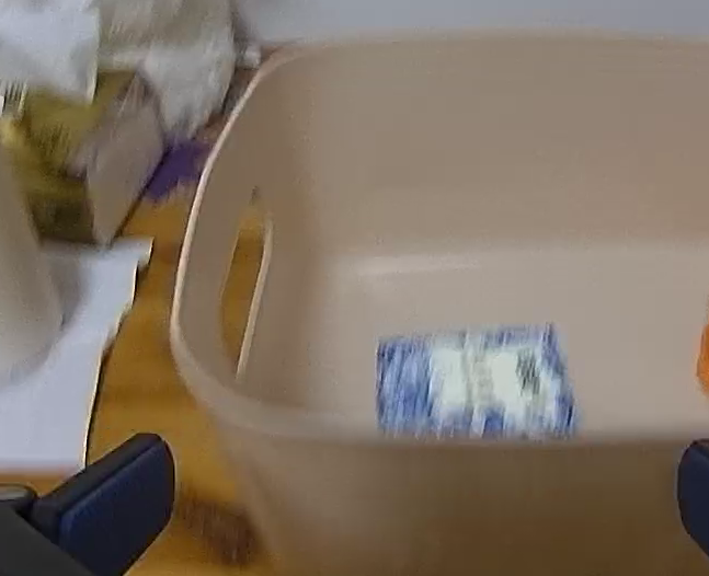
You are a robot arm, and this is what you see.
Camera distance of pixel (661, 267)?
~0.375 metres
Let me check the distance from pixel (661, 267) to pixel (182, 486).
~0.241 metres
What's the depth of pixel (690, 273) in this frame?
~0.372 metres
So how far away from us is pixel (182, 486) in this picture?
~0.309 metres
how far away is pixel (502, 491) from the camera in this shot
~0.190 metres
Estimate the camera's range to pixel (293, 347).
~0.338 metres
For this image, determine the depth of pixel (522, 198).
~0.369 metres
